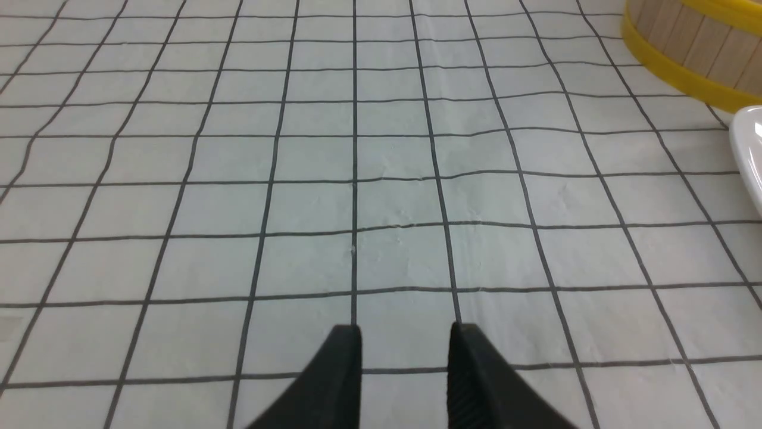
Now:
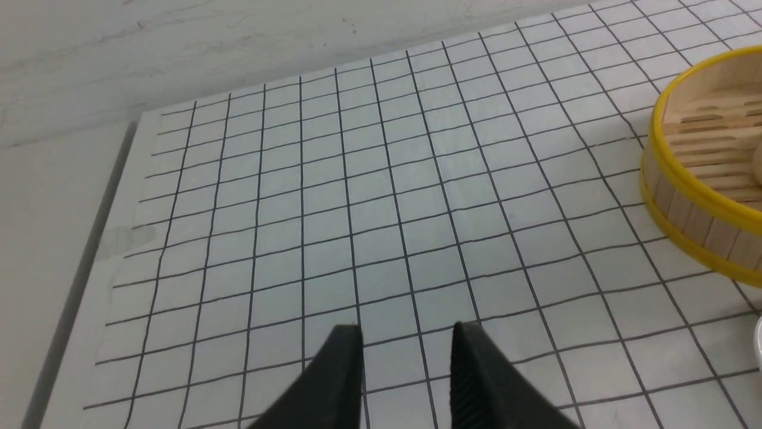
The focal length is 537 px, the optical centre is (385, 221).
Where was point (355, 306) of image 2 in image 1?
[286, 72]
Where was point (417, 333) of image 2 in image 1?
[353, 102]
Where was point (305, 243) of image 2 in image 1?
[241, 17]
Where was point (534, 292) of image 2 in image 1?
[494, 87]
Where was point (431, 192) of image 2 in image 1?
out of view
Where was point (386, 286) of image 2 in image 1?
[327, 62]
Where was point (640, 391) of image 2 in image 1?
[596, 174]
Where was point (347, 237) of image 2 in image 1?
[293, 20]
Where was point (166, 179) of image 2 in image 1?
out of view
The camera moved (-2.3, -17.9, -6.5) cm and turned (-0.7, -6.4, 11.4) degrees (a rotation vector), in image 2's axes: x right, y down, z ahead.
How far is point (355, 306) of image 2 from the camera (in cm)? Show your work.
Same point in image 1: (286, 72)
Lens distortion: small
Without the rotation = (286, 72) rotated by (0.7, 6.4, -11.4) degrees = (319, 84)
Parallax in y = 84 - 306 = -222 px
Pixels from centre = 84 - 221 = -137 px
Depth = (focal length * move down - pixels from centre * move ahead) / parallax = (537 * (-17.9) - (-137) * (-6.5)) / (-222) = (-9612.3 - 890.5) / (-222) = -10502.8 / (-222) = 47.3 cm
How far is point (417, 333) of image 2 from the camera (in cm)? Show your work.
Same point in image 1: (353, 102)
Lens distortion: small
Without the rotation = (353, 102) rotated by (0.7, 6.4, -11.4) degrees = (389, 98)
Parallax in y = 98 - 333 = -235 px
Pixels from centre = 98 - 221 = -123 px
Depth = (focal length * move down - pixels from centre * move ahead) / parallax = (537 * (-17.9) - (-123) * (-6.5)) / (-235) = (-9612.3 - 799.5) / (-235) = -10411.8 / (-235) = 44.3 cm
